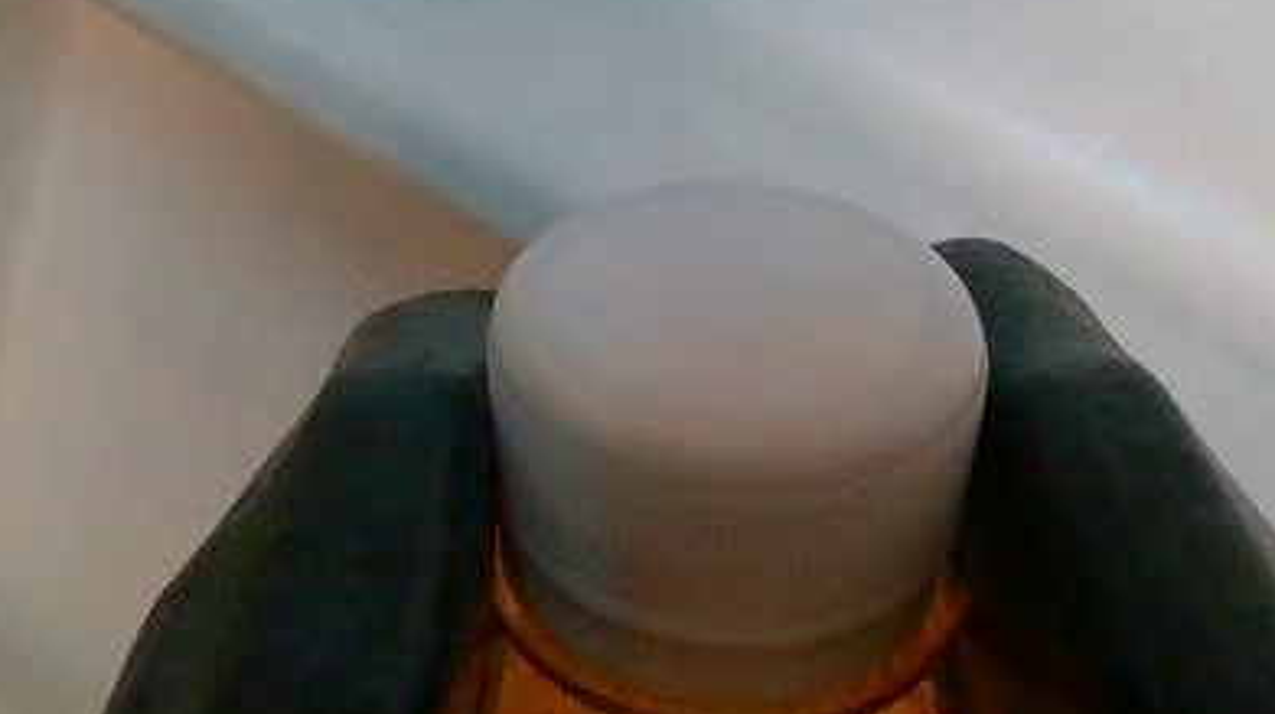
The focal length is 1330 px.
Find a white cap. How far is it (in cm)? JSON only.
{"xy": [732, 363], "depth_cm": 7.2}
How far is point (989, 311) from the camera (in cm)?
7.9
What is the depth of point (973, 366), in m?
0.072
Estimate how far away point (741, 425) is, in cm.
6.8
